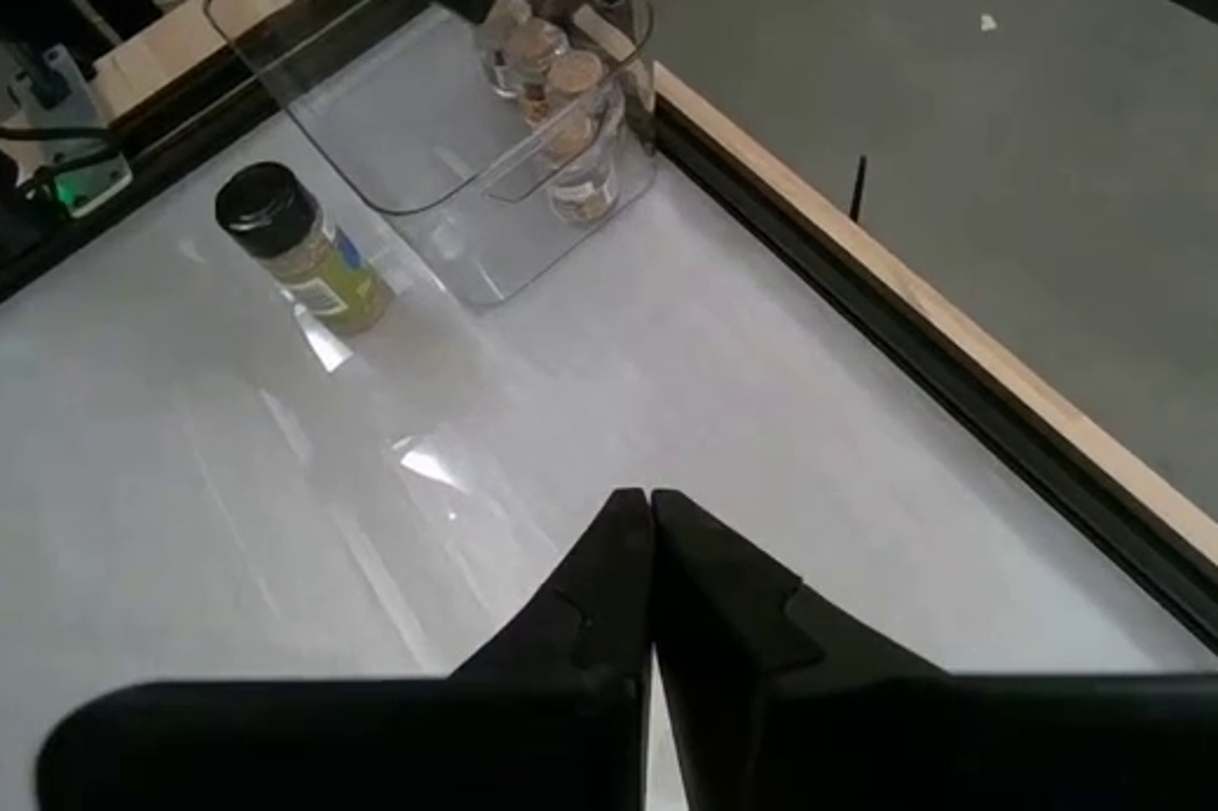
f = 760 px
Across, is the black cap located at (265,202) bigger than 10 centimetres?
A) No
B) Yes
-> A) No
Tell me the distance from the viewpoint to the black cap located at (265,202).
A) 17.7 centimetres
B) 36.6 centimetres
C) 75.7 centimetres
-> B) 36.6 centimetres
